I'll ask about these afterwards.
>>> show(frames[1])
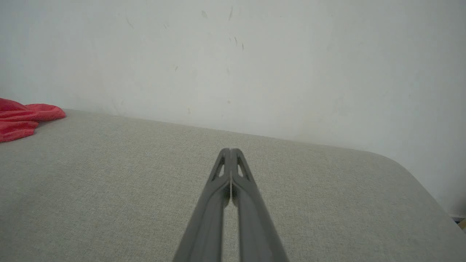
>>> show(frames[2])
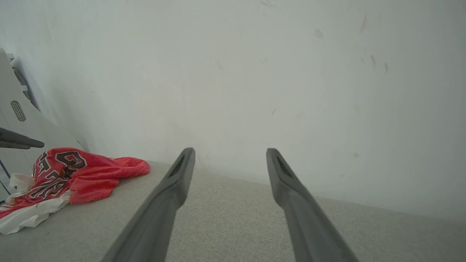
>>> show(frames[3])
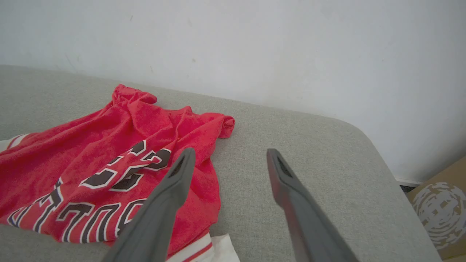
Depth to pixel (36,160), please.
Approximately 20.7 centimeters

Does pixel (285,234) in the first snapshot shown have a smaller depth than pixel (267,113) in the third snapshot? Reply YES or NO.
YES

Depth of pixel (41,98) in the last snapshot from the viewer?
Approximately 34.0 centimeters

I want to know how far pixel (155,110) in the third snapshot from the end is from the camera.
Approximately 59.4 centimeters

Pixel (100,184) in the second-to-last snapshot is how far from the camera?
Approximately 34.7 centimeters

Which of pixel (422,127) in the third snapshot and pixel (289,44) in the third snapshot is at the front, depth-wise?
Pixel (289,44) in the third snapshot

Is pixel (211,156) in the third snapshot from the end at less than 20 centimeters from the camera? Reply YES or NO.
NO

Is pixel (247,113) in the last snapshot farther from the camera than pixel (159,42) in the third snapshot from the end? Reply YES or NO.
NO

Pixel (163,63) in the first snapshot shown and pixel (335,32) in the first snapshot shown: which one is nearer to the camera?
Pixel (335,32) in the first snapshot shown

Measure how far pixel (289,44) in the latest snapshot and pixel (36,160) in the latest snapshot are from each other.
Approximately 50.7 centimeters

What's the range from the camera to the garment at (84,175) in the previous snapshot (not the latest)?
Approximately 35.8 centimeters

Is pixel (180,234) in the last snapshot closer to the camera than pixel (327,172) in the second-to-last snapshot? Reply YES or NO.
YES

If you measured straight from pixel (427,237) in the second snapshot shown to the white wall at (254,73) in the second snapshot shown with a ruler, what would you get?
Approximately 35.1 centimeters

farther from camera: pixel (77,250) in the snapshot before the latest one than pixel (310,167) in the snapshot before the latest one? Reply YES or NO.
NO

